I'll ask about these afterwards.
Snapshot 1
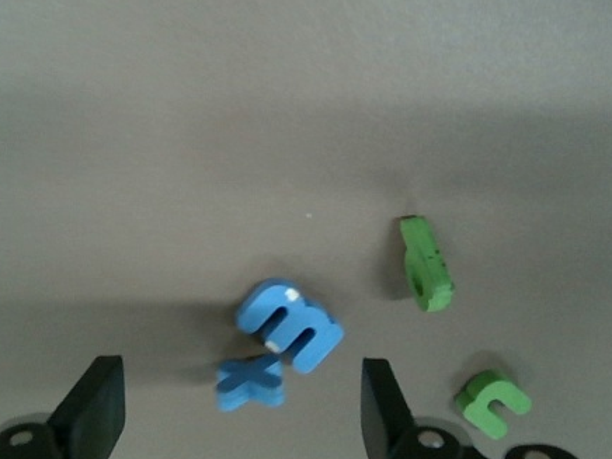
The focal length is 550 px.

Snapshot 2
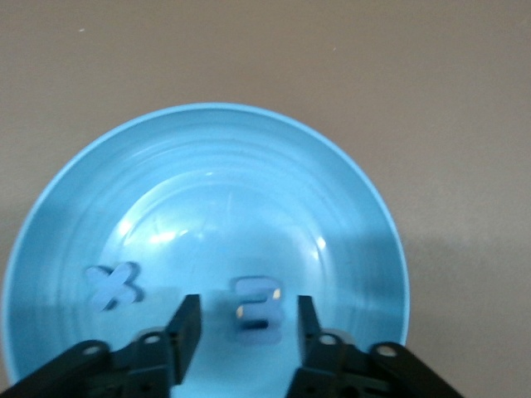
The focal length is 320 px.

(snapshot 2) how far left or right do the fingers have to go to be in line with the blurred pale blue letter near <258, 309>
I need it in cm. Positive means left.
-0.5
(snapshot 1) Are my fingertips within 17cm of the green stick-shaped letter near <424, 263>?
yes
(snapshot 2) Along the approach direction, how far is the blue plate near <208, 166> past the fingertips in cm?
2.5
